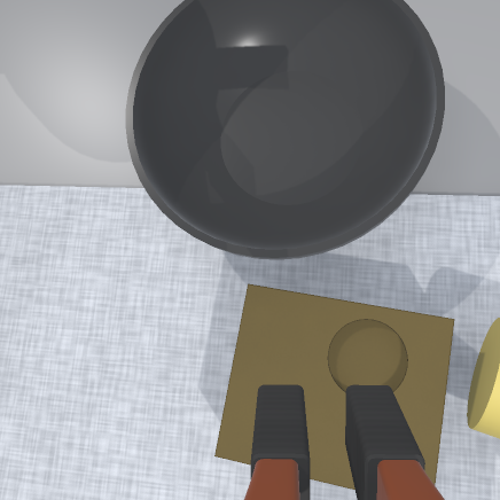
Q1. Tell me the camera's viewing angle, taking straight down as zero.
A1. About 16°.

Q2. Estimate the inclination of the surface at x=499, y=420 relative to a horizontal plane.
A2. About 44°.

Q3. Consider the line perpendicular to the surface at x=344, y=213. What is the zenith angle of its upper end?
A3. About 42°.

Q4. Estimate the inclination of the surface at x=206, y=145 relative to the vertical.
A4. About 57°.

